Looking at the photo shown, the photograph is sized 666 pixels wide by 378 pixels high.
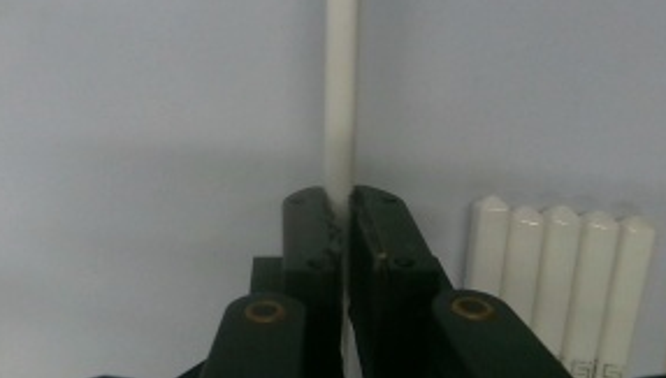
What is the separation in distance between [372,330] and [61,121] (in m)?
0.09

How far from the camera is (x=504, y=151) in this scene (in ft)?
0.39

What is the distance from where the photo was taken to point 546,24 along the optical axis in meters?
0.12

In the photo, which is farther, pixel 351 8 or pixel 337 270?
pixel 351 8

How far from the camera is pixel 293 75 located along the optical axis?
0.12m

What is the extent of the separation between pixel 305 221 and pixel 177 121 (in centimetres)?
5.1

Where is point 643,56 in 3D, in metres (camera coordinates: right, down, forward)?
(0.069, -0.029, 0.118)

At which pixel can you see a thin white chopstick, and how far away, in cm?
(339, 54), 11.3 cm

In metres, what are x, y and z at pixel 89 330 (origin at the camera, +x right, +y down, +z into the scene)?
(-0.063, 0.037, 0.125)

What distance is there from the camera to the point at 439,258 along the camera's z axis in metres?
0.12

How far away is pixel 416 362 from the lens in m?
0.08

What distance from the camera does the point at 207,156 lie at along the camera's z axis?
121 mm

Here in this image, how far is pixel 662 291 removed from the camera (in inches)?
4.81

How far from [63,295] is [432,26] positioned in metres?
0.11

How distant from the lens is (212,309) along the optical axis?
0.12 m

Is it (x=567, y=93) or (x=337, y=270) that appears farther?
(x=567, y=93)

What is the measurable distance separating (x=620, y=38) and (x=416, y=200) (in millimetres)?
57
